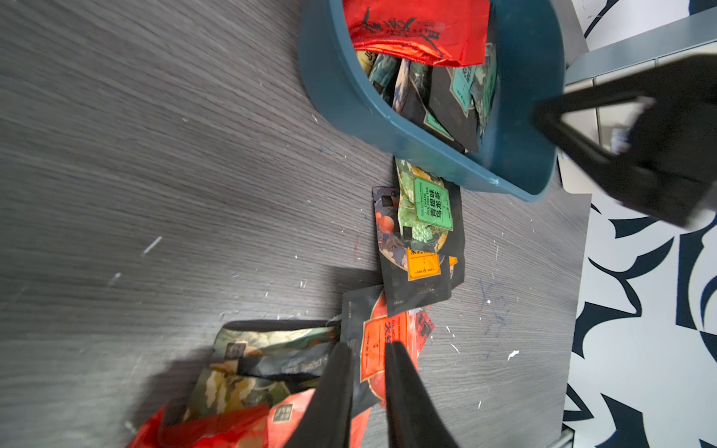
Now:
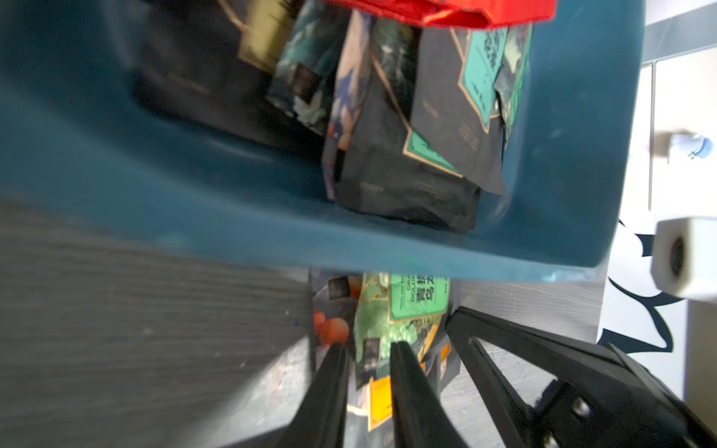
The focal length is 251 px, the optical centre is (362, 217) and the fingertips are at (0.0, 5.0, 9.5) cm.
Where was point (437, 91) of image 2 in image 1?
[440, 93]
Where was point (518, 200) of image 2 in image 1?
[494, 167]
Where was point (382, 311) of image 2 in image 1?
[411, 214]
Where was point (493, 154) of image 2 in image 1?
[471, 130]
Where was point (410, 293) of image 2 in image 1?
[426, 209]
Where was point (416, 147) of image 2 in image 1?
[429, 120]
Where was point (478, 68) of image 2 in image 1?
[459, 82]
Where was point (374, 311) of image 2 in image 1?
[407, 213]
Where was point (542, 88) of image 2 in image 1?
[508, 95]
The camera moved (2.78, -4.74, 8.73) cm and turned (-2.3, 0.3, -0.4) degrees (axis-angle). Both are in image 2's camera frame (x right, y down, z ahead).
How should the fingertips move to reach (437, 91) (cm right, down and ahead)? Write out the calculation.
In image 1: (440, 93)
Lens distortion: small, but non-square pixels can throw off triangulation
Estimated depth ≈ 7.7 cm
Right of the camera ≈ 2.3 cm
Down from the camera ≈ -3.6 cm
Offset = (right, down, depth) - fingertips = (2.3, -3.6, 7.7) - (0.0, 5.0, 9.5) = (2.3, -8.6, -1.8) cm
Between the fingers? no
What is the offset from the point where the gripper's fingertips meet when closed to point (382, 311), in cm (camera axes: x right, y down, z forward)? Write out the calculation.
In image 1: (411, 214)
Lens distortion: small
Without the rotation = (411, 214) rotated by (2.3, -0.3, 0.4) degrees = (410, 204)
Disparity in y = 204 - 311 = -107 px
Pixels from centre = 204 - 217 = -13 px
Depth = (focal length × move down - pixels from centre × move ahead) / disparity = (251 × (-4.74) - (-13) × 8.73) / (-107) = (-1189.74 - (-113.49)) / (-107) = -1076.25 / (-107) = 10.1 cm
Right of the camera ≈ 0.8 cm
Down from the camera ≈ 3.6 cm
Offset = (right, down, depth) - fingertips = (0.8, 3.6, 10.1) - (0.0, 5.0, 9.5) = (0.8, -1.4, 0.6) cm
Between the fingers? maybe
